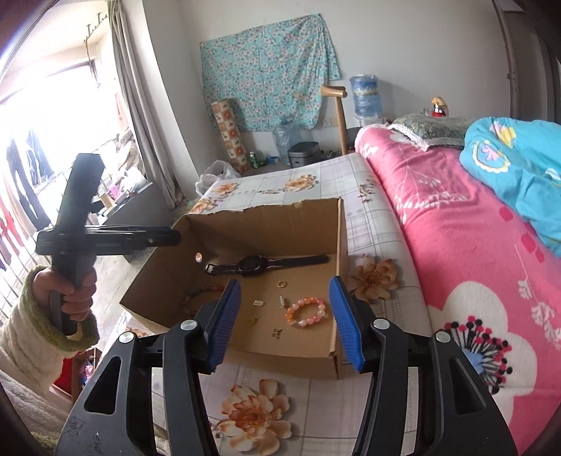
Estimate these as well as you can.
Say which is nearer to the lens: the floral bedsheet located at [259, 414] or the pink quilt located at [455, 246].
The floral bedsheet
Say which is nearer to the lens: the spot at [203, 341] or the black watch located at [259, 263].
The spot at [203, 341]
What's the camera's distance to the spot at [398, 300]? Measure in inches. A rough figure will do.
10in
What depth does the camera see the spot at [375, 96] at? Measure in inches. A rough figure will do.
57in
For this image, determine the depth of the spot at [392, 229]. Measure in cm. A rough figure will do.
36cm
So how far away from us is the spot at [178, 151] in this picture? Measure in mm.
1651mm
